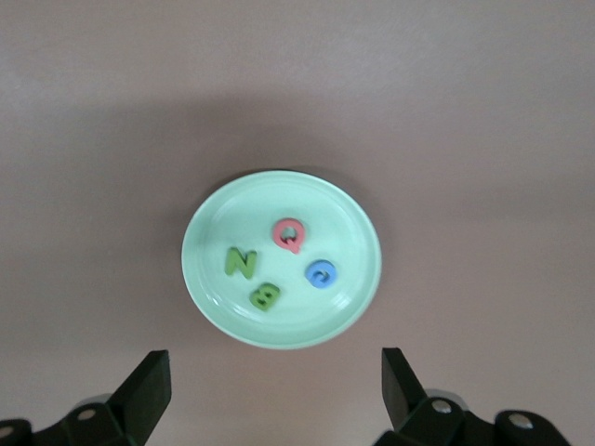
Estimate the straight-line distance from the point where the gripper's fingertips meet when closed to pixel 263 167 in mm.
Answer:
220

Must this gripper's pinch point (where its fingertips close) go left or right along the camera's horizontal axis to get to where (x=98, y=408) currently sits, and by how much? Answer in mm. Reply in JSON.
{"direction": "left", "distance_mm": 49}

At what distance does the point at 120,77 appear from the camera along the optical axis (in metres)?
0.32

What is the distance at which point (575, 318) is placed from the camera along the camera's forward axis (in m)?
0.41

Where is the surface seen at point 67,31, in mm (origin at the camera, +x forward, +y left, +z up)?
(307, 200, 167)

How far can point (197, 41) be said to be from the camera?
0.31 m

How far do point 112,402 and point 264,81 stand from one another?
0.920 ft

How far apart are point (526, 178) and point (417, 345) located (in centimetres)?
21.9

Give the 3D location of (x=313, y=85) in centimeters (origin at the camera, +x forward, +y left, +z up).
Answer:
(32.4, -1.3, 12.5)

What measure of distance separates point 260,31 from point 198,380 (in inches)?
15.58

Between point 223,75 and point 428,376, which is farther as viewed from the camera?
point 428,376

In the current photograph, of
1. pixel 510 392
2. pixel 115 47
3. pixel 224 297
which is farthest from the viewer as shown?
pixel 510 392

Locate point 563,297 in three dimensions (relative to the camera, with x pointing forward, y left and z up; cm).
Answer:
(40.3, -29.9, -8.3)

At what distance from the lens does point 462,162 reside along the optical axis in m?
0.35

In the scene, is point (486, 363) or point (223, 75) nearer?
point (223, 75)

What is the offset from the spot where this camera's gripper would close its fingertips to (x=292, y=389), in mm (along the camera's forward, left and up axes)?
(285, -2, -148)

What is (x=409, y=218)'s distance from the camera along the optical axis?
36.9 centimetres

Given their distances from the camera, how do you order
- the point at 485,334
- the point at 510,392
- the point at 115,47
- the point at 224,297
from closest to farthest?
the point at 115,47
the point at 224,297
the point at 485,334
the point at 510,392

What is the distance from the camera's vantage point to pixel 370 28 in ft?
1.01

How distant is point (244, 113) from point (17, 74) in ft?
0.67

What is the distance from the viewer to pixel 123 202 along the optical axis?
36.1 cm

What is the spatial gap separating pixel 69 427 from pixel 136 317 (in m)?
0.34

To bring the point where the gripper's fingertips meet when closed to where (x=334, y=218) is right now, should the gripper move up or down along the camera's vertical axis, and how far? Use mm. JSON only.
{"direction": "up", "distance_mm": 65}

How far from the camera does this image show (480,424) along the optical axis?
0.337 feet

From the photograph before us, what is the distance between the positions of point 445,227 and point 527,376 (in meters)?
0.24

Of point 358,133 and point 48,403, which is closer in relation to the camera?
point 358,133

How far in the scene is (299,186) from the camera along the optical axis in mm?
350
